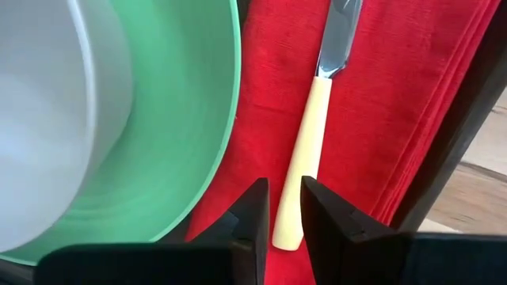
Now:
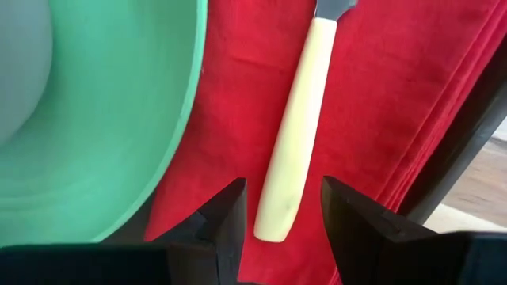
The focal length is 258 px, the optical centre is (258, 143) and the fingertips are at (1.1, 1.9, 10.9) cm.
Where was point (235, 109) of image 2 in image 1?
[258, 143]
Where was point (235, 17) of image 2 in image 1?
[258, 76]
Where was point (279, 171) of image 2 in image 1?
[291, 190]
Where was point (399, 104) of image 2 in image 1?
[383, 138]
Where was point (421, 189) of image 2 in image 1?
[408, 205]
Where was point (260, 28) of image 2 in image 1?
[276, 84]
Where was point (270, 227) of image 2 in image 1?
[285, 237]
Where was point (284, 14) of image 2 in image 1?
[294, 74]
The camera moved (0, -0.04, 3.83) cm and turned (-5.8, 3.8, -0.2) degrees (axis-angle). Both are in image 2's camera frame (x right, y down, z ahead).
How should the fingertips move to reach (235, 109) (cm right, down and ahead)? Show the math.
In image 1: (258, 143)
Lens distortion: small
With the camera's turn undone = (258, 143) rotated by (5.8, -3.8, 0.2) degrees = (241, 117)
Shift in y = 117 - 109 = 8 px, too small to triangulate
Estimated depth ≈ 12.2 cm
Right of the camera = (x - centre x) * depth / focal length = (235 - 258) * 12.2 / 258 = -1.1 cm
Down from the camera = (y - centre y) * depth / focal length = (109 - 143) * 12.2 / 258 = -1.6 cm
Offset = (right, down, depth) - fingertips = (-1.1, -1.6, 12.2) - (1.1, 1.9, 10.9) = (-2.2, -3.5, 1.3) cm
Between the fingers? no
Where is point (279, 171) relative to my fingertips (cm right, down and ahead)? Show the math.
In image 1: (291, 190)
Lens distortion: small
With the camera's turn undone = (291, 190) rotated by (5.8, -3.8, 0.2) degrees = (273, 163)
Shift in y = 163 - 171 = -8 px, too small to triangulate
Estimated depth ≈ 12.6 cm
Right of the camera = (x - centre x) * depth / focal length = (279 - 258) * 12.6 / 258 = 1.0 cm
Down from the camera = (y - centre y) * depth / focal length = (171 - 143) * 12.6 / 258 = 1.4 cm
Offset = (right, down, depth) - fingertips = (1.0, 1.4, 12.6) - (1.1, 1.9, 10.9) = (-0.1, -0.5, 1.7) cm
Between the fingers? no
